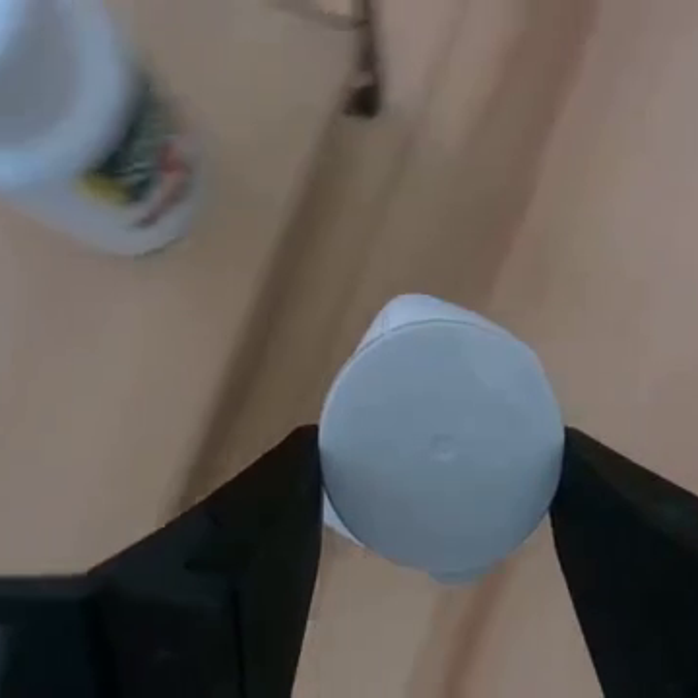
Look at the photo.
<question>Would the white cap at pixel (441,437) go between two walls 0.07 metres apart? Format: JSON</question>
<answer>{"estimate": true}</answer>
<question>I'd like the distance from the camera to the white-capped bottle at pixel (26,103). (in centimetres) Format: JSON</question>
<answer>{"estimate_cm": 11.9}</answer>
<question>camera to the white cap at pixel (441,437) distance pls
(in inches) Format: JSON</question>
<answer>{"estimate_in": 3.8}</answer>
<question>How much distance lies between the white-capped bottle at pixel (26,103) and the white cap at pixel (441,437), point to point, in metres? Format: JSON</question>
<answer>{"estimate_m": 0.101}</answer>
